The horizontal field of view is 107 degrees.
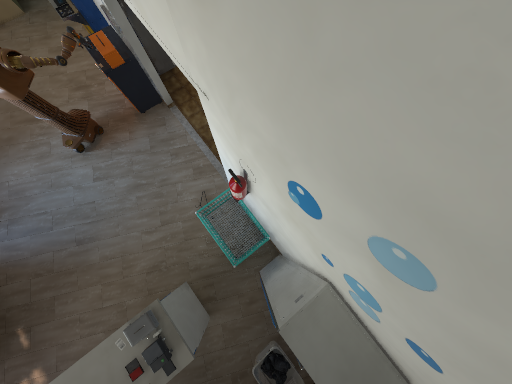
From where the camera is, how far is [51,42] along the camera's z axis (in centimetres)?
343.7

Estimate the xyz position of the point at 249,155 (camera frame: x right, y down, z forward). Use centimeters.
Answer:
(-3.1, -17.4, 90.9)

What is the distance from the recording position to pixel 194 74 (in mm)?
833

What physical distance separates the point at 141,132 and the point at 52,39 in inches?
100.23

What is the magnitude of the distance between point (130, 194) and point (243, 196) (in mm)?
2287

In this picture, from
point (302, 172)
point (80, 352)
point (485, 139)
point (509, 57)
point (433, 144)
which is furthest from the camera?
point (80, 352)

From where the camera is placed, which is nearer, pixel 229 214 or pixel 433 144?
pixel 433 144

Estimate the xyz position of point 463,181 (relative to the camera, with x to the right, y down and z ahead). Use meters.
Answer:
(0.239, -0.012, 0.219)

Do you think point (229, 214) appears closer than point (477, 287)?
No

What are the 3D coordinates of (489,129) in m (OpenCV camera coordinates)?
(0.214, -0.057, 0.175)

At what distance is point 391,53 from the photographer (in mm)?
200

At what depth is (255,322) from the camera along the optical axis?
262.8 cm

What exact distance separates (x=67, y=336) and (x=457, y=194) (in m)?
4.00

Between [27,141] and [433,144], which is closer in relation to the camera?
[433,144]

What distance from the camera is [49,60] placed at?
2.05m

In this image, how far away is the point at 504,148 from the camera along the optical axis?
0.17 metres

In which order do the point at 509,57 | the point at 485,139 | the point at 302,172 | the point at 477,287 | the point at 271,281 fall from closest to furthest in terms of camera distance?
1. the point at 509,57
2. the point at 485,139
3. the point at 477,287
4. the point at 302,172
5. the point at 271,281

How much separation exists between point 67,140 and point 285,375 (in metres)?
4.42

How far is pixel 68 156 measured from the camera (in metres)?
3.00

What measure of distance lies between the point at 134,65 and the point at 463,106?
3.33m

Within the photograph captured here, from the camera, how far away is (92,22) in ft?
8.55

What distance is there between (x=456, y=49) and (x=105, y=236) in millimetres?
3604

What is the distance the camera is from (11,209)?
2790mm
